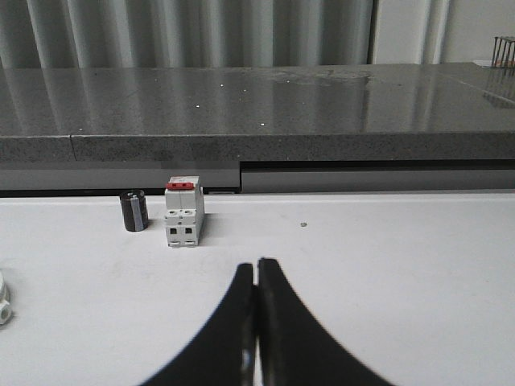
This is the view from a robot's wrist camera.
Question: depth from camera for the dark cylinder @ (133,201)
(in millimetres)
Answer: 471

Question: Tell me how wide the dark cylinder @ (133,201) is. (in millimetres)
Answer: 28

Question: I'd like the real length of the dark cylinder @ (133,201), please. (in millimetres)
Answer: 50

